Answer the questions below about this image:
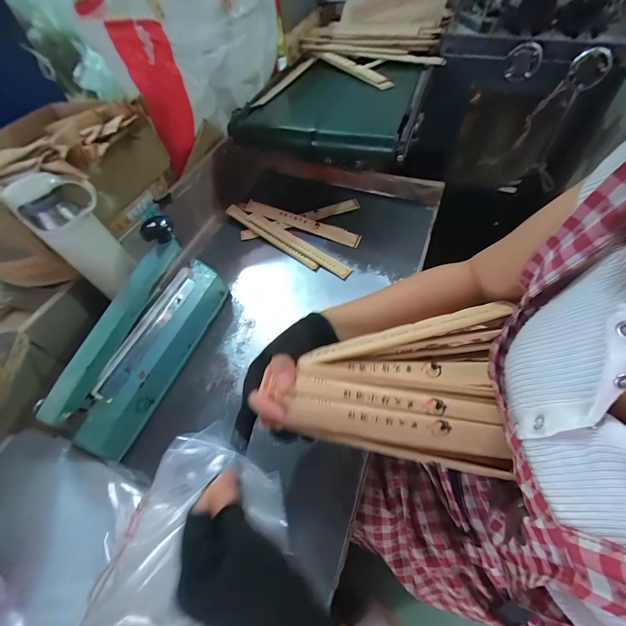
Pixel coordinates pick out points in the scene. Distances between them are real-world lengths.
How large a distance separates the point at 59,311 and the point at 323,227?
1.534 ft

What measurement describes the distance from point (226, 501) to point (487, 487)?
272 mm

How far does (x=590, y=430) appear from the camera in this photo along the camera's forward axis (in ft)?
0.58

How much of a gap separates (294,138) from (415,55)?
379 millimetres

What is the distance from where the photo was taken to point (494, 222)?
95.9 cm

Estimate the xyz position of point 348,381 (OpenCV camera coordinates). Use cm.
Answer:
(3.5, 6.6, 28.7)

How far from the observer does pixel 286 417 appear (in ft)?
0.92

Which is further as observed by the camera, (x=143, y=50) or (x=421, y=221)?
(x=421, y=221)

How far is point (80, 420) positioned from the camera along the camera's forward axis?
1.116ft

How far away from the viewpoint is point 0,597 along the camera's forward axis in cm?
30.0

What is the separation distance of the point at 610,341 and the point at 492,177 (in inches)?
33.79

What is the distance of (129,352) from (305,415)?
272 millimetres

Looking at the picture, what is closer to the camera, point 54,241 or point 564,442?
point 564,442

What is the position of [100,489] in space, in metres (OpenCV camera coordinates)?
(-0.259, 0.215, 0.358)

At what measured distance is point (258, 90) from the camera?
2.171 feet

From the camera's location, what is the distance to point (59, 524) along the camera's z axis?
1.115 ft

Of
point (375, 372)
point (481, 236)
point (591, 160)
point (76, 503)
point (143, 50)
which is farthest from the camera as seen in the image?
point (481, 236)

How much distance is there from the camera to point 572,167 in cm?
70.6

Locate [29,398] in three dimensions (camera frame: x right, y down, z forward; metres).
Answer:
(-0.411, 0.124, 0.427)

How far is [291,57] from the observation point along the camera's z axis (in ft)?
2.47

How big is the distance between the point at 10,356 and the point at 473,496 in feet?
1.87

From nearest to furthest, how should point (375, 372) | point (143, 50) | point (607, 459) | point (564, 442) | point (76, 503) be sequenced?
point (607, 459), point (564, 442), point (375, 372), point (76, 503), point (143, 50)
